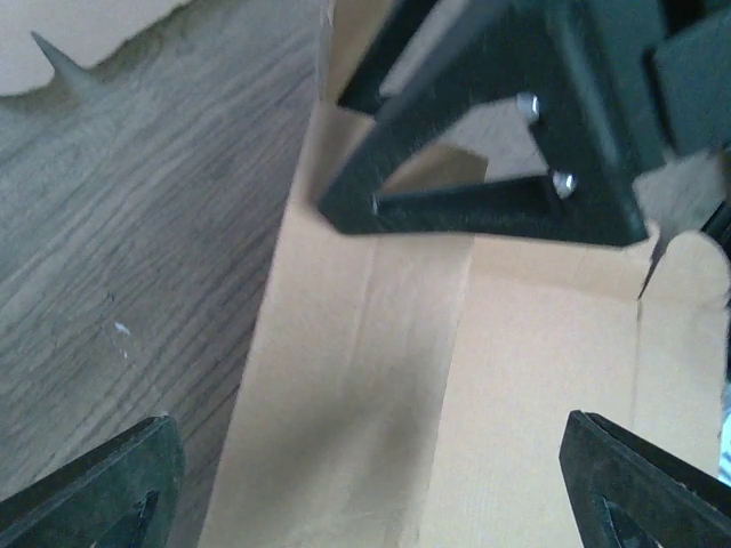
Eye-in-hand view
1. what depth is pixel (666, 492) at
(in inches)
2.5 in.
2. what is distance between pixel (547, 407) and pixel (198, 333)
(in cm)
24.5 cm.
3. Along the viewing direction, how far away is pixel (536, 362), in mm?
316 mm.
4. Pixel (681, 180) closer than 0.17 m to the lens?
No.
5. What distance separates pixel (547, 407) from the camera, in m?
0.312 m.
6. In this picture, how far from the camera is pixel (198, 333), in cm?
29.8 cm.
